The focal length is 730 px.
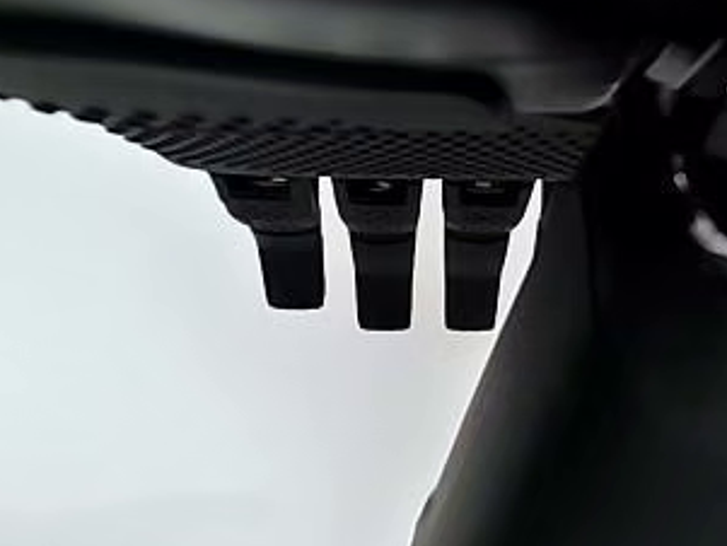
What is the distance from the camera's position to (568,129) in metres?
0.067

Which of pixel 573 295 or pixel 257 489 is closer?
pixel 573 295

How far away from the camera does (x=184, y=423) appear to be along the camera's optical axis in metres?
0.382

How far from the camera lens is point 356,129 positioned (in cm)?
7.4

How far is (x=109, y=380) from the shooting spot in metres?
0.409

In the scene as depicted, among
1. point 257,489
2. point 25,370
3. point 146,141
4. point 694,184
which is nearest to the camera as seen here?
point 694,184

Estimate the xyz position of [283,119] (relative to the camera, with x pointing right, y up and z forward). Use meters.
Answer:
(-0.008, 0.015, 0.074)

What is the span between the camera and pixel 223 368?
385 millimetres

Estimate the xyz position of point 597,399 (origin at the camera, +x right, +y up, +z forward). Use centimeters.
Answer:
(2.2, -1.2, 6.6)

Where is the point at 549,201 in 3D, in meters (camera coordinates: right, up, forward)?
(0.020, 0.007, 0.076)

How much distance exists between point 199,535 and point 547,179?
0.322 meters

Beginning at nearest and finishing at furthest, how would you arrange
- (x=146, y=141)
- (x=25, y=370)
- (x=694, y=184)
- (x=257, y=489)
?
(x=694, y=184), (x=146, y=141), (x=257, y=489), (x=25, y=370)

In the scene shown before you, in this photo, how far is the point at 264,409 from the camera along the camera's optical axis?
368 mm

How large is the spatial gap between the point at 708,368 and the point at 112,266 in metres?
0.414

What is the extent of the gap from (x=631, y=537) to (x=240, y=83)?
0.181ft

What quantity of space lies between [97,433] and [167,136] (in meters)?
0.355

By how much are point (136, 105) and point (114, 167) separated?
415 mm

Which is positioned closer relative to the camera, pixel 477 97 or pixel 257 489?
pixel 477 97

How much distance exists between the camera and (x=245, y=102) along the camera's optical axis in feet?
0.228

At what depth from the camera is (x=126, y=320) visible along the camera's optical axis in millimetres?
419

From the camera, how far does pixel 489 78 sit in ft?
0.200

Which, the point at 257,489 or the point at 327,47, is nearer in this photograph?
the point at 327,47
